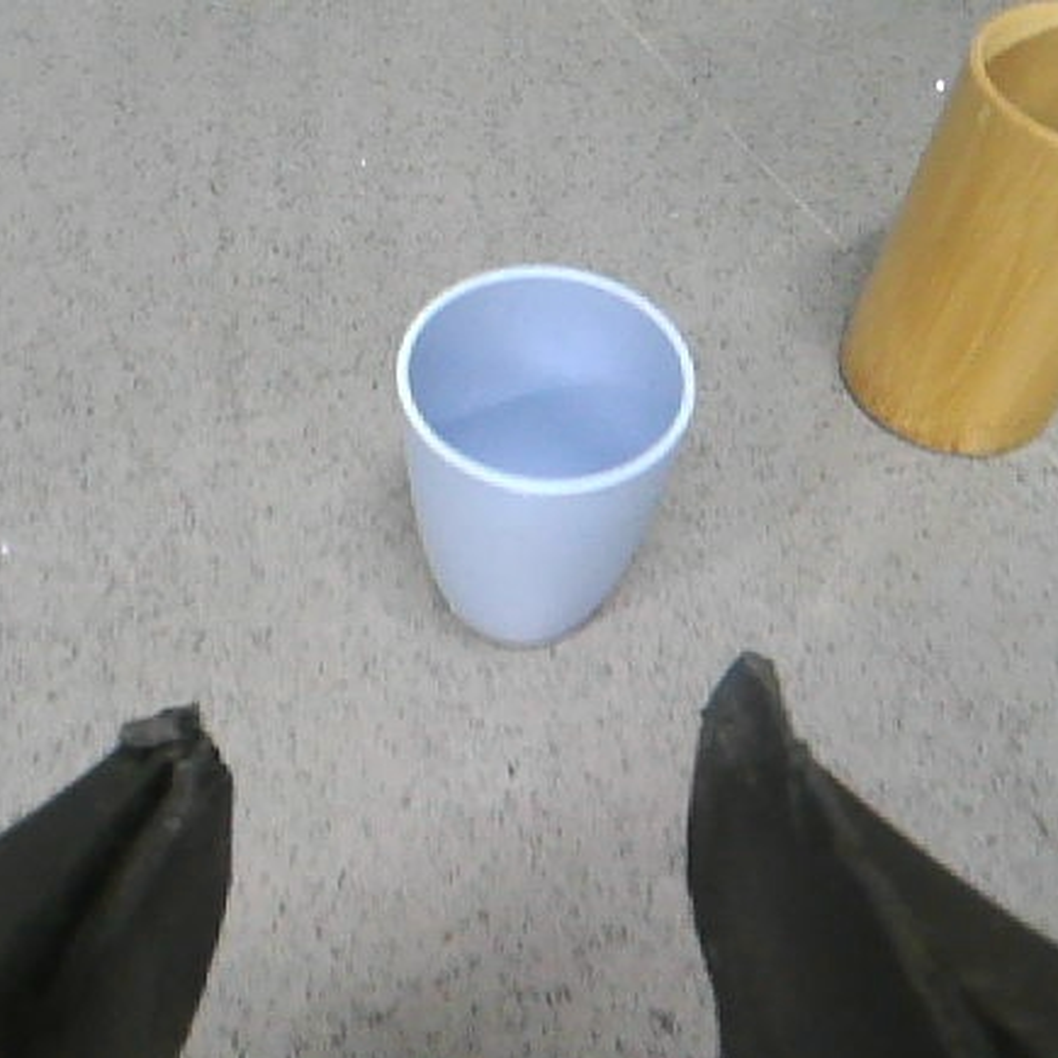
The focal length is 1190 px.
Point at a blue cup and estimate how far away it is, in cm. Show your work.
Pixel: (546, 383)
Edges: (531, 265), (575, 625)
Span in pixels = √((575 - 531)² + (625 - 265)²) = 363 px
True span ≈ 11.0 cm
Distance from the camera = focal length × true span / span in pixels = 1190 × 11.0 / 363 = 36.1 cm
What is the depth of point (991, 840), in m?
0.354
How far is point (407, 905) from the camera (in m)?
0.337
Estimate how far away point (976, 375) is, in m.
0.405
